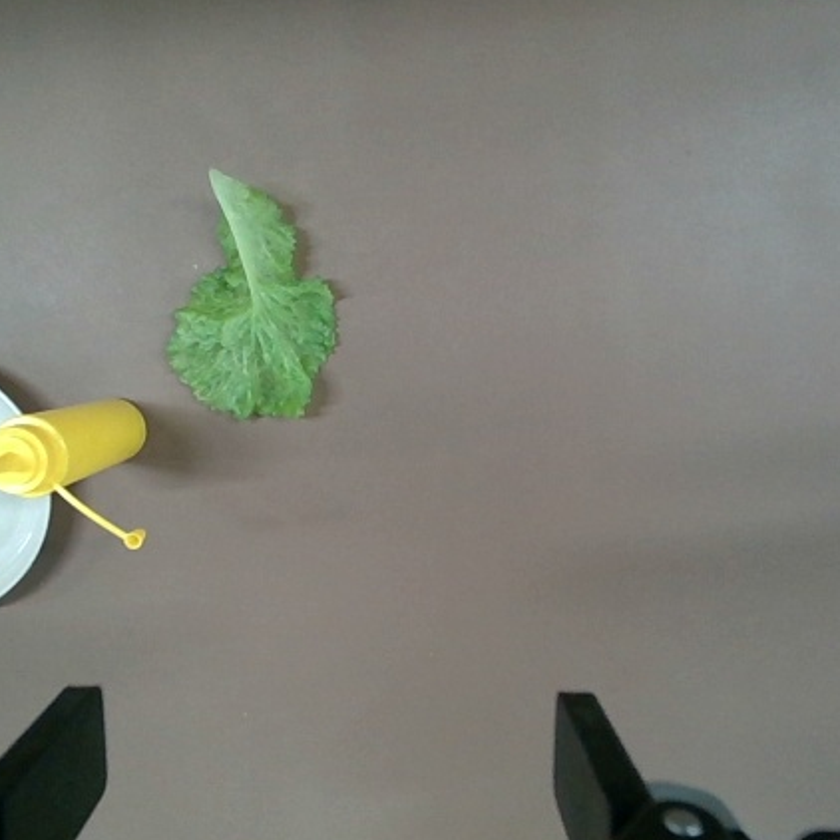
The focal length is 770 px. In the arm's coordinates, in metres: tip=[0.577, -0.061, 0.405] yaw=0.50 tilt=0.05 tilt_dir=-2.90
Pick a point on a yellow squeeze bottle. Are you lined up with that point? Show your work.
Yellow squeeze bottle: pixel (74, 448)
Spot straight below the gripper: (395, 454)
Error right in the image: about -0.185 m
Error up in the image: about 0.022 m
Image right, in the arm's axes = (cos(yaw), sin(yaw)) = (cos(0.50), sin(0.50)) = (0.878, 0.479)
Image up, in the arm's axes = (-sin(yaw), cos(yaw)) = (-0.479, 0.878)
Move = error right * image right + error up * image up = -0.185 * (0.878, 0.479) + 0.022 * (-0.479, 0.878) = (-0.173, -0.069) m
Goal = tip + move = (0.577, -0.061) + (-0.173, -0.069) = (0.404, -0.130) m
Length of the move = sqrt((-0.173)^2 + (-0.069)^2) = 0.186 m
Lined up (within 0.02 m)? 0.186 >= 0.02, so no
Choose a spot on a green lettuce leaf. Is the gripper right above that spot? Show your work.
Green lettuce leaf: pixel (257, 325)
Spot straight below the gripper: (395, 454)
Error right in the image: about -0.095 m
Error up in the image: about 0.095 m
Image right, in the arm's axes = (cos(yaw), sin(yaw)) = (cos(0.50), sin(0.50)) = (0.878, 0.479)
Image up, in the arm's axes = (-sin(yaw), cos(yaw)) = (-0.479, 0.878)
Move = error right * image right + error up * image up = -0.095 * (0.878, 0.479) + 0.095 * (-0.479, 0.878) = (-0.129, 0.038) m
Goal = tip + move = (0.577, -0.061) + (-0.129, 0.038) = (0.448, -0.023) m
Length of the move = sqrt((-0.129)^2 + 0.038^2) = 0.134 m
Lined up (within 0.02 m)? 0.134 >= 0.02, so no
